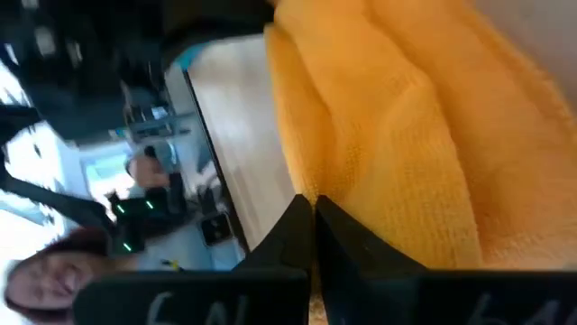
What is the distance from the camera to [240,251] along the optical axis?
0.43 metres

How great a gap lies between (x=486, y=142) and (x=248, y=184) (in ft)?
0.95

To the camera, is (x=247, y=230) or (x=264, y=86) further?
(x=247, y=230)

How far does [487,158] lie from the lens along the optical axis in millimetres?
97

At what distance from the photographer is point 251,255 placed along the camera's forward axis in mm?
65

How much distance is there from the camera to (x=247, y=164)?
13.50 inches

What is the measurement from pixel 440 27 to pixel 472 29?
0.48 inches

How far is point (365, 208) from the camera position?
10.1cm

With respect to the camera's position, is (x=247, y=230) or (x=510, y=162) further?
(x=247, y=230)

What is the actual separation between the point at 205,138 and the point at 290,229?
469 millimetres

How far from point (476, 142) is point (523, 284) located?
76mm

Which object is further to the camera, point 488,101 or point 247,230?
point 247,230

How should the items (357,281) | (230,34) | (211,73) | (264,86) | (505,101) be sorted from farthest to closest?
(211,73)
(264,86)
(230,34)
(505,101)
(357,281)

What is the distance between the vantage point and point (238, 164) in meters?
0.38

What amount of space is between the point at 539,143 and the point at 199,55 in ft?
1.38

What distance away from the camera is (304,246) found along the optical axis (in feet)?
0.22

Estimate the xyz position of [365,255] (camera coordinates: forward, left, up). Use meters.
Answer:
(0.063, -0.017, -0.020)

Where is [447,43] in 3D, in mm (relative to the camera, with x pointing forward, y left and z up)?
(102, -56, 41)

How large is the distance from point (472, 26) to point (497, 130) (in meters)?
0.03

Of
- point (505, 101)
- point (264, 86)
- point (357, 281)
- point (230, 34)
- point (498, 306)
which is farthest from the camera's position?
point (264, 86)

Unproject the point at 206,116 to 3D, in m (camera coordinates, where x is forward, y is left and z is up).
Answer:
(0.474, 0.131, 0.072)

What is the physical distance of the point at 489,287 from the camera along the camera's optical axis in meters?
0.04

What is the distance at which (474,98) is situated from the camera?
9.7cm
